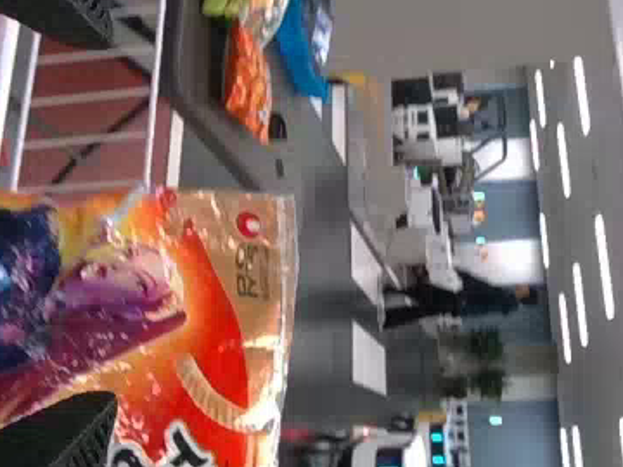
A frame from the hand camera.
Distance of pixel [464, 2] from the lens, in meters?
Looks like 2.066 meters.

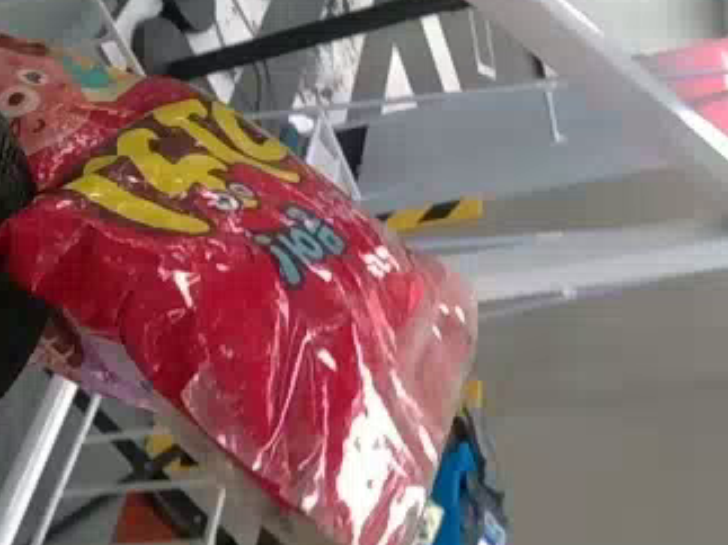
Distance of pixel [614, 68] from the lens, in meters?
Looks like 0.284 meters.

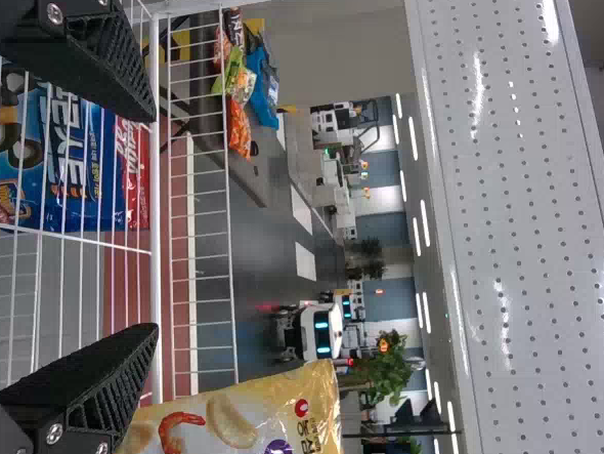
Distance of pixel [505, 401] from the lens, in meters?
Looks like 0.411 meters.

